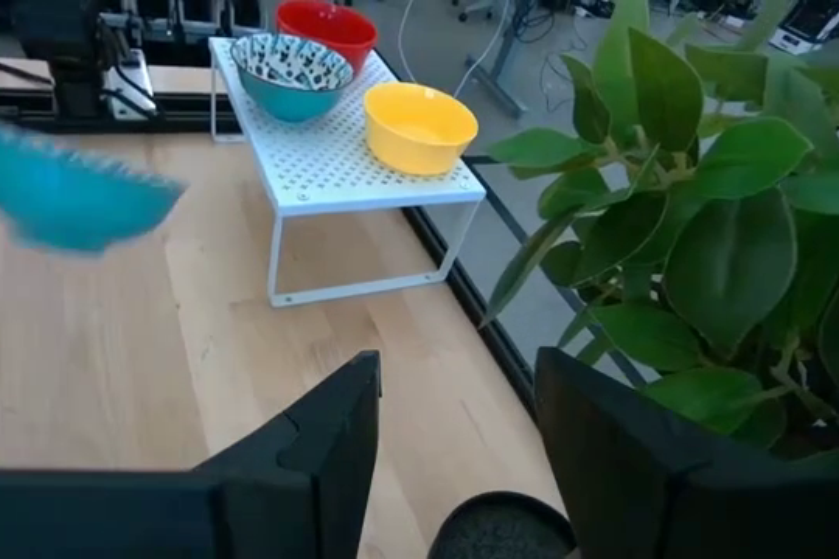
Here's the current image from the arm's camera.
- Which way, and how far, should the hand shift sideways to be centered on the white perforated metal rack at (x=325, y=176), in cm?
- About 8.6 cm left.
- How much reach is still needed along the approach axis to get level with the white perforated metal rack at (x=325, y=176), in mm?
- The white perforated metal rack at (x=325, y=176): 378 mm.
